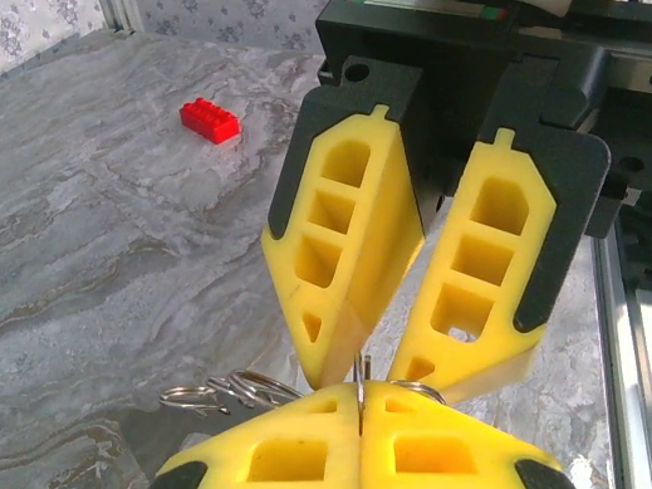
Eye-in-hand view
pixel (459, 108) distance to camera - 12.6 centimetres
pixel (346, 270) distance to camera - 11.0 centimetres
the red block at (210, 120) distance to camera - 51.7 centimetres
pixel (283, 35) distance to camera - 76.2 centimetres
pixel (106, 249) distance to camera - 41.5 centimetres
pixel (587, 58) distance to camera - 9.9 centimetres
